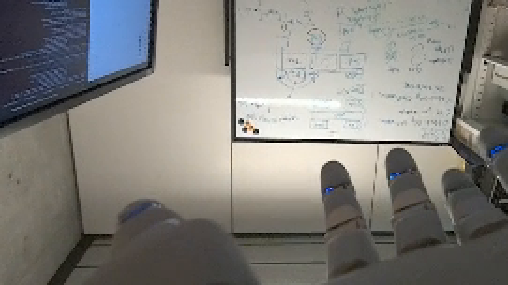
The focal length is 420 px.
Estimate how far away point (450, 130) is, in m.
2.231
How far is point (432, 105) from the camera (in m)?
2.177
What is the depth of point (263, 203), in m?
2.538
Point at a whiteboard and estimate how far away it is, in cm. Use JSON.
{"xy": [345, 42], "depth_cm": 203.5}
